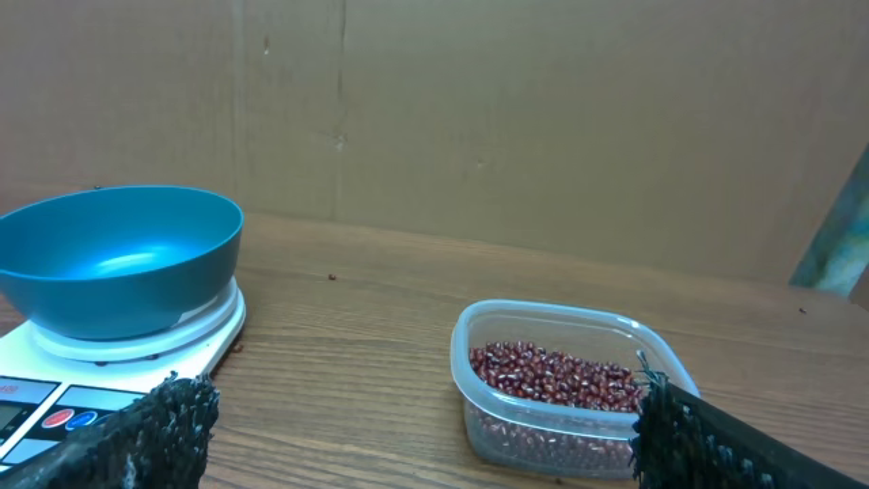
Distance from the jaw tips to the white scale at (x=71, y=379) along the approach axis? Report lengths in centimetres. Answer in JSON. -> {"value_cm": 15.6}
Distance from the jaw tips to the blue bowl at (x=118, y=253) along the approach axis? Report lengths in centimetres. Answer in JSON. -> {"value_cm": 28.0}
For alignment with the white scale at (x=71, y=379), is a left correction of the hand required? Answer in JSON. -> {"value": true}
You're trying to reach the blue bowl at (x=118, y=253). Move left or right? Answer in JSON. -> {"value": "left"}
